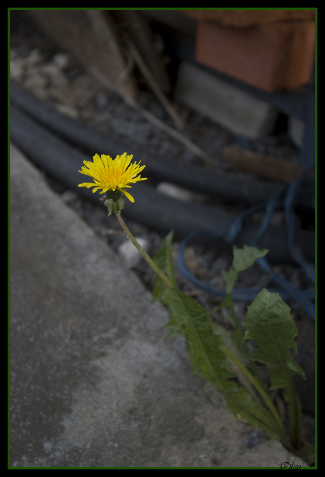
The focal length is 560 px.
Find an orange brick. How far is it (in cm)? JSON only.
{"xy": [260, 52], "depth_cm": 56.3}
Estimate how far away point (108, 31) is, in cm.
68.0
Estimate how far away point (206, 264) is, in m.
0.51
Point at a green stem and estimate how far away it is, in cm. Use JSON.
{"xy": [256, 385], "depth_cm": 34.9}
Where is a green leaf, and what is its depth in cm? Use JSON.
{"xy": [273, 336], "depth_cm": 33.2}
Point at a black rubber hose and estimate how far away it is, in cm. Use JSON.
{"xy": [146, 196], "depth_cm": 52.9}
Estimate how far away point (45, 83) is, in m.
0.75
